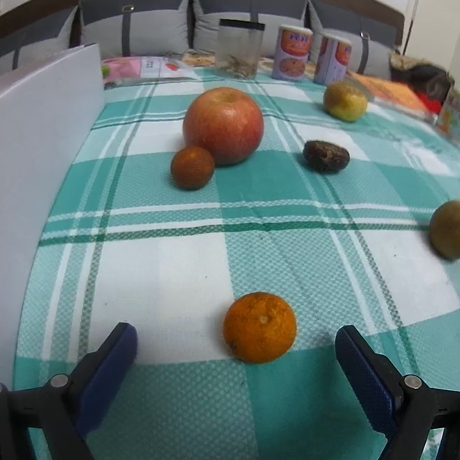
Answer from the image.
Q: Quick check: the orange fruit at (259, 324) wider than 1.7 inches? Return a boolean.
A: false
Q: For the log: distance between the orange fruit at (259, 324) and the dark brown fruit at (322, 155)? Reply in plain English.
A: A straight line from the orange fruit at (259, 324) to the dark brown fruit at (322, 155) would be 15.6 centimeters long.
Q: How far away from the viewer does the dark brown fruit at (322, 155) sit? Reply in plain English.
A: In this image, the depth of the dark brown fruit at (322, 155) is roughly 19.4 centimeters.
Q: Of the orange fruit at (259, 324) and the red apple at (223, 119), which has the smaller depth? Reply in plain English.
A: In this photo, of the orange fruit at (259, 324) and the red apple at (223, 119), the one closer to the camera is the orange fruit.
